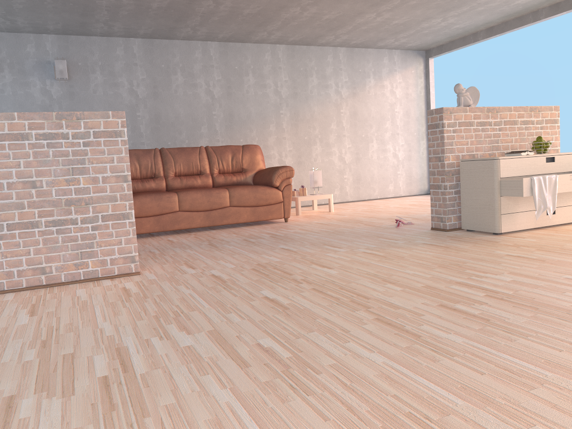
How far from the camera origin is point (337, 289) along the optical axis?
254 cm

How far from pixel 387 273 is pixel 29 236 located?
83.9 inches

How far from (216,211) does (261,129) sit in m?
2.38

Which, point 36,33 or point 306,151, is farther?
point 306,151

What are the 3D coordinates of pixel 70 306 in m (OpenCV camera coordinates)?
(-1.10, 0.47, 2.52)

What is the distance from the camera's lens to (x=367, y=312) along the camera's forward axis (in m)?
2.12

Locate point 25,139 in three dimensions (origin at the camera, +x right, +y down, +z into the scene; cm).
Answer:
(-154, -44, 293)

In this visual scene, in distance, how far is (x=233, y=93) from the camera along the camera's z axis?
7188 mm

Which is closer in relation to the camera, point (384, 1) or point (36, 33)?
point (384, 1)

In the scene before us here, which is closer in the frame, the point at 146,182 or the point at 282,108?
the point at 146,182

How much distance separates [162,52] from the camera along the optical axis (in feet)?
22.1

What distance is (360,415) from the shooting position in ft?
4.14

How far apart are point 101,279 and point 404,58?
6.80 metres

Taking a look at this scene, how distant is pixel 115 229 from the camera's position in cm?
316

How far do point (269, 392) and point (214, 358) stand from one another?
35 centimetres

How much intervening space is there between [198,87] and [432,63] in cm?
411

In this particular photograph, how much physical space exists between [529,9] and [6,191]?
6461 mm

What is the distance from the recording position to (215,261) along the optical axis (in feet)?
11.7

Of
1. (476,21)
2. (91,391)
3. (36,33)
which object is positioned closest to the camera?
(91,391)

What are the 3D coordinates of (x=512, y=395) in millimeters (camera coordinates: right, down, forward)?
(600, 480, 1312)

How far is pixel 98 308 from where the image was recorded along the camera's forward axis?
247cm

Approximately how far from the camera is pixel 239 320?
6.93 ft

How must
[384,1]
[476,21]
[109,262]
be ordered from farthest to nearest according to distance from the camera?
[476,21] > [384,1] > [109,262]
